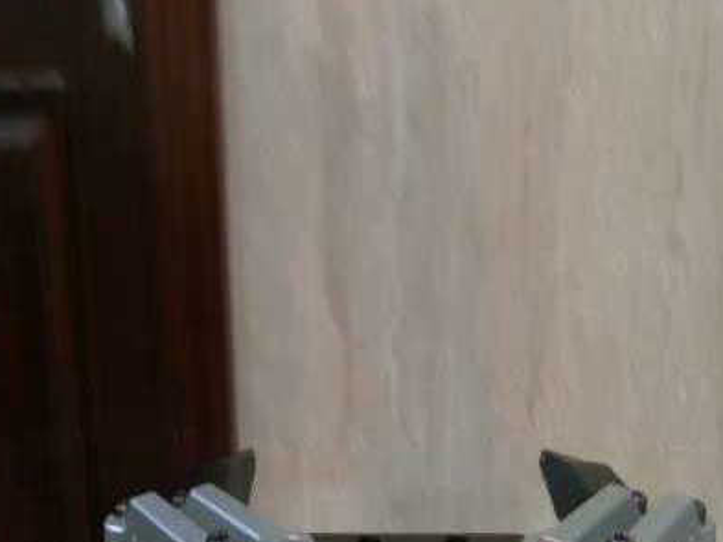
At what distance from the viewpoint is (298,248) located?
1.639ft

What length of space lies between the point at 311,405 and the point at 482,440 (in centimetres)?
15.0

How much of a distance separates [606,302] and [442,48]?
0.677ft

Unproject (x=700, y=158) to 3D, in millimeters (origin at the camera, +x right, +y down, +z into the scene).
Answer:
(269, -67, 469)

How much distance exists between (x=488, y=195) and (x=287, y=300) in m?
0.18

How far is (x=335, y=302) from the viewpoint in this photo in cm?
50.4

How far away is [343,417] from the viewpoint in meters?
0.52

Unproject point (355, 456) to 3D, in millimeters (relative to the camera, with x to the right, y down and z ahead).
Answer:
(-5, 122, 524)

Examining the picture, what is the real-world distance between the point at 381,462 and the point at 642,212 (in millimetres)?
269

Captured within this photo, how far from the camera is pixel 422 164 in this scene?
48.3 centimetres

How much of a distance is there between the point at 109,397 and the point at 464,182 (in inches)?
16.24

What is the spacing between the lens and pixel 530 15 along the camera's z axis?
0.46m

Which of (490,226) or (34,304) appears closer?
(490,226)

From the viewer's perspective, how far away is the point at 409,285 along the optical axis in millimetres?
498

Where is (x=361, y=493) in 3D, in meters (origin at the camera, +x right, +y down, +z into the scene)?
(0.000, 0.148, 0.529)

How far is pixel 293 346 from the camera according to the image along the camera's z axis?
0.51 m

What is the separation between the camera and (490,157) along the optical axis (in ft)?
1.57

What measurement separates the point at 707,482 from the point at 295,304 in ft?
1.22

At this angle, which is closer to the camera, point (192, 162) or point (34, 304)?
point (192, 162)

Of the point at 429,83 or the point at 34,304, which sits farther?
the point at 34,304

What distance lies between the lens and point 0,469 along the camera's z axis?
65.7 cm
